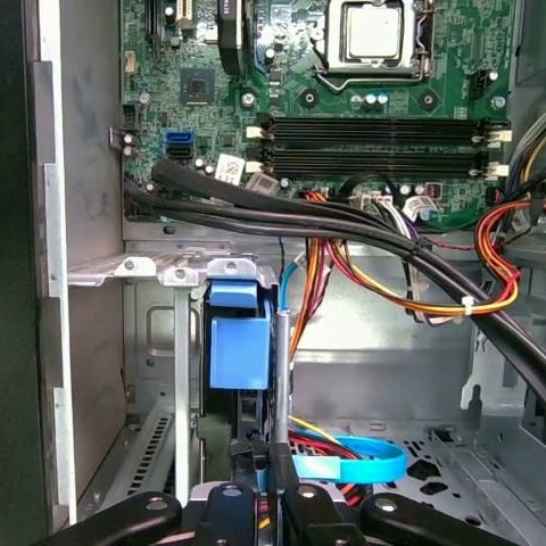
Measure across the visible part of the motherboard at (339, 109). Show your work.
Actual size: about 24.4 cm
Opposite edges: (123, 103), (506, 115)
Apparent size = sqrt((506 - 123)^2 + (115 - 103)^2) = 383 px
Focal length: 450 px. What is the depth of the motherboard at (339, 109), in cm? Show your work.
Distance from the camera = focal length * actual size / apparent size = 450 * 24.4 / 383 = 28.7 cm
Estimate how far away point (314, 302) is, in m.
0.250
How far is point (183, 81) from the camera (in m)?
0.286
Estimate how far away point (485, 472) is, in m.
0.279
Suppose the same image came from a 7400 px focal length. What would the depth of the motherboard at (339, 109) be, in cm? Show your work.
Distance from the camera = focal length * actual size / apparent size = 7400 * 24.4 / 383 = 471.4 cm
